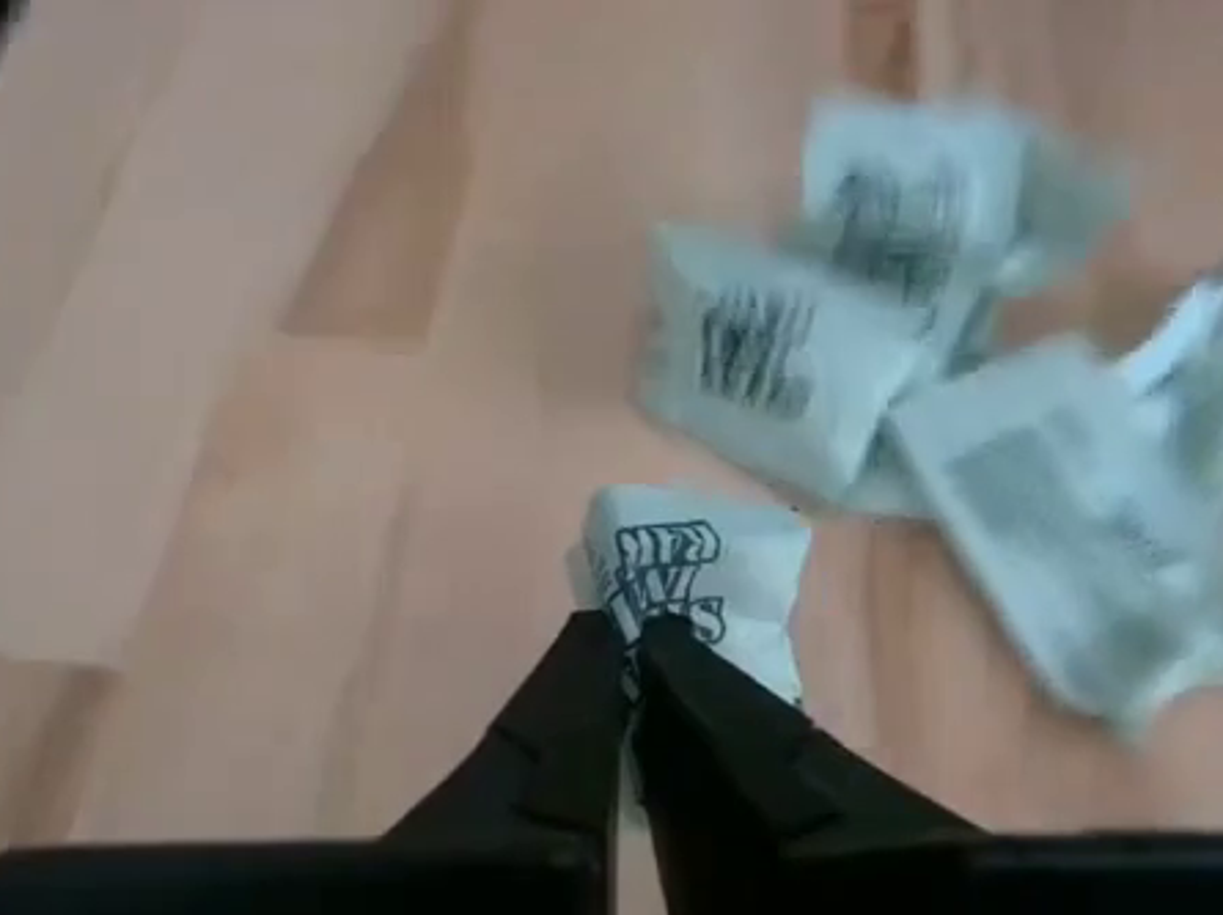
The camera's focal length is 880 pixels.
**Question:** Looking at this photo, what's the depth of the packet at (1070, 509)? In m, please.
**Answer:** About 0.137 m

